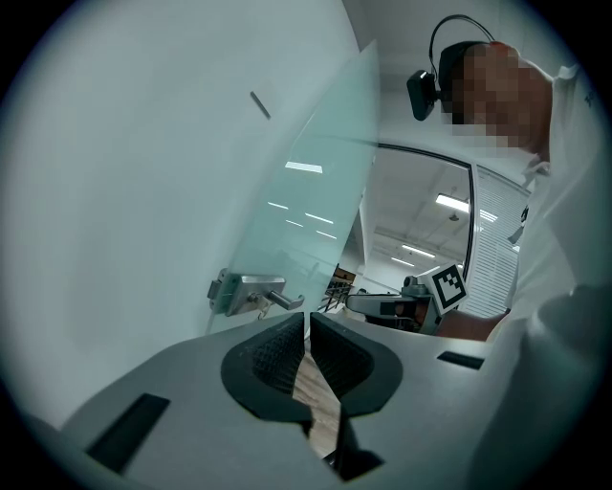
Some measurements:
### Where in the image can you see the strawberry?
Not found.

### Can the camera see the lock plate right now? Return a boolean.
True

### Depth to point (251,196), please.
368 millimetres.

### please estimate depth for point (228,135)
255 millimetres.

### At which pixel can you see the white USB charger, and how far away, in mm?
Can't see any white USB charger.

